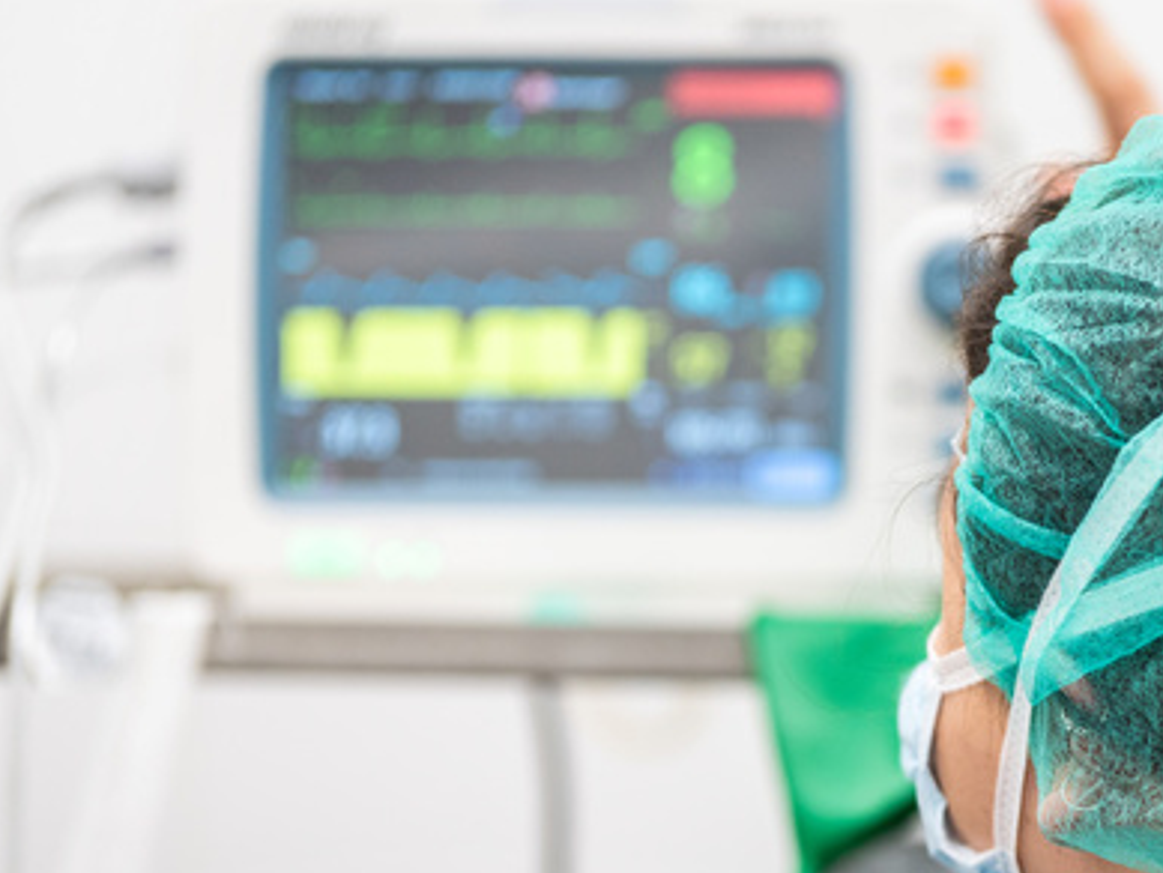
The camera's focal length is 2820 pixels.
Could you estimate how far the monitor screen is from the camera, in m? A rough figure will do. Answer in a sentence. The monitor screen is at a depth of 1.18 m.
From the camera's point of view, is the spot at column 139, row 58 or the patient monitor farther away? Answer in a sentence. For the patient monitor versus the spot at column 139, row 58, the deeper object is the spot at column 139, row 58.
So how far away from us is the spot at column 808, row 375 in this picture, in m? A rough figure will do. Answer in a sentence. The photo places the spot at column 808, row 375 at a depth of 1.18 m.
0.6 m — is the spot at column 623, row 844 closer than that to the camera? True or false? False.
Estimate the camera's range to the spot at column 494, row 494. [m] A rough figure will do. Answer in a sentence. The spot at column 494, row 494 is at a depth of 1.18 m.
